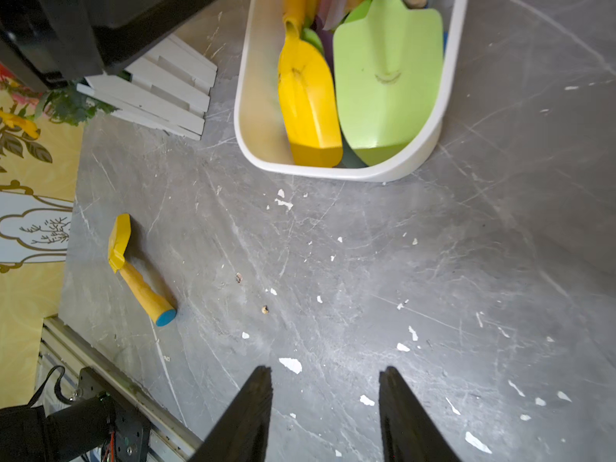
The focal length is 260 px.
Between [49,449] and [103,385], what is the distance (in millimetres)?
88

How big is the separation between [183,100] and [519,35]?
0.329m

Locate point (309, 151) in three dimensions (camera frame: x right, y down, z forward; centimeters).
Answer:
(0.2, -6.2, 22.0)

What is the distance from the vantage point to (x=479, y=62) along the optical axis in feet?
0.613

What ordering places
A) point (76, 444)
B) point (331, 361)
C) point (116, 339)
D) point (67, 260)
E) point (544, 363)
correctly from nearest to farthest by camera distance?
point (544, 363)
point (331, 361)
point (76, 444)
point (116, 339)
point (67, 260)

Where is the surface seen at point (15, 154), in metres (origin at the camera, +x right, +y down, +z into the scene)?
(-0.542, -0.133, 0.510)

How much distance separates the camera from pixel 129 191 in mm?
435

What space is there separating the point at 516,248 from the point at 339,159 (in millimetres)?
138

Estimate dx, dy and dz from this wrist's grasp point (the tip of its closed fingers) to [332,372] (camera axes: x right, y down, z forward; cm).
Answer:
(1.8, 6.7, 13.7)

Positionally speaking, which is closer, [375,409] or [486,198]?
[486,198]

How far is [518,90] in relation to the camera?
173 mm

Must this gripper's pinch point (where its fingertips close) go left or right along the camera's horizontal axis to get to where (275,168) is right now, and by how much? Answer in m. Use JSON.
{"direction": "left", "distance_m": 0.028}

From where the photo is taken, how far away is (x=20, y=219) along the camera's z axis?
0.534 metres

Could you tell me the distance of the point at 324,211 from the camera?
0.809 ft

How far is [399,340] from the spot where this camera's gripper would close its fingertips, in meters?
0.132

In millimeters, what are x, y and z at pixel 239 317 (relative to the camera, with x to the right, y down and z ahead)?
(-75, 90, 294)

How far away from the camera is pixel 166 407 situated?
1.157 ft

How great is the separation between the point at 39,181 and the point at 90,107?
16.48 inches

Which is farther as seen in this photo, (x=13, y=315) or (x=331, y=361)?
(x=13, y=315)

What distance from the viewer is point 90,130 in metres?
0.519

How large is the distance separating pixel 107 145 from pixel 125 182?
0.319 feet

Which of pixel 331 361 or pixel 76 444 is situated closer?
pixel 331 361

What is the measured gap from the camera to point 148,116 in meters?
0.293

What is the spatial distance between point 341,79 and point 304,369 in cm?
23.3

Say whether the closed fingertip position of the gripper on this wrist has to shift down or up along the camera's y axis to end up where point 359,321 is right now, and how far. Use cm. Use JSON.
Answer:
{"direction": "down", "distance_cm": 2.2}

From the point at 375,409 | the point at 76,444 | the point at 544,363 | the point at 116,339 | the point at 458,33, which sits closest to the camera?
the point at 458,33

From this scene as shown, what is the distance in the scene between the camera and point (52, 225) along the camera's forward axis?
1.869ft
